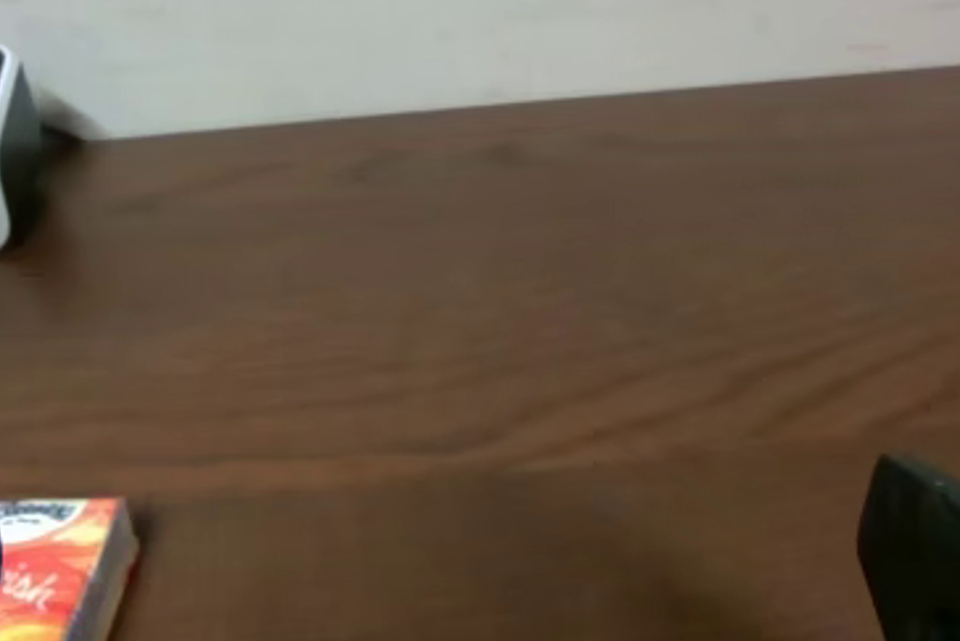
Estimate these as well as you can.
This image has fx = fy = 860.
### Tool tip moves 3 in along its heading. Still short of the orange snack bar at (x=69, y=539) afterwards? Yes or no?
Yes

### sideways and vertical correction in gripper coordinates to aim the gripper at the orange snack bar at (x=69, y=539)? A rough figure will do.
To line the gripper up with the orange snack bar at (x=69, y=539) in its own frame, it should move 4 in to the left and 5 in down.

